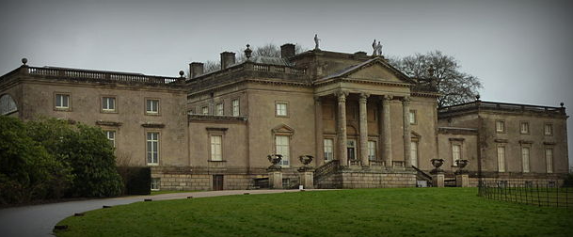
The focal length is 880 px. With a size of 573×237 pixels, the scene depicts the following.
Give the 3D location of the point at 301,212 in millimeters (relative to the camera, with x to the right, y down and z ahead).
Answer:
(544, 3386, 32008)

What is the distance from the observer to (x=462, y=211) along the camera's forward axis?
31551mm

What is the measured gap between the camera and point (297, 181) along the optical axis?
5848cm

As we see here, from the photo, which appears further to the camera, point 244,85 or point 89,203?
point 244,85

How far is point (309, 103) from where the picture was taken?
2439 inches

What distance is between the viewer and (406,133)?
63481mm

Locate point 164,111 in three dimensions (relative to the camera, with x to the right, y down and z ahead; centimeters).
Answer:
(-774, -45, 5596)

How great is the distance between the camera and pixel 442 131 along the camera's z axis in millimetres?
70937

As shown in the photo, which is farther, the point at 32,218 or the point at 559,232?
the point at 32,218

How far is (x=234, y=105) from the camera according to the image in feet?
199

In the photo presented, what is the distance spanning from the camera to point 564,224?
1033 inches

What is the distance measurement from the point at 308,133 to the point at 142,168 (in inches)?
699

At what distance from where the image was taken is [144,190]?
46.6 meters

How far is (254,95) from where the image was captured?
59.4 m

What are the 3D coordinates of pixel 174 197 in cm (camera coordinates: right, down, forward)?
(-551, 387, 4354)

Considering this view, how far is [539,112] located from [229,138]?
107 feet

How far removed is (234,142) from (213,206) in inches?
962

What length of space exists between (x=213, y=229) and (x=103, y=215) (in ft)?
19.5

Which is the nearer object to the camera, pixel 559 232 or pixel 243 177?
pixel 559 232

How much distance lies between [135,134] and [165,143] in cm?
215

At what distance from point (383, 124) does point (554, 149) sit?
943 inches

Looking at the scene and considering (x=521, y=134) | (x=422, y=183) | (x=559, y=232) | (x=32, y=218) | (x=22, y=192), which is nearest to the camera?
(x=559, y=232)

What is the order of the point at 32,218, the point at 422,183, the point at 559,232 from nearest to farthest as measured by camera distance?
1. the point at 559,232
2. the point at 32,218
3. the point at 422,183
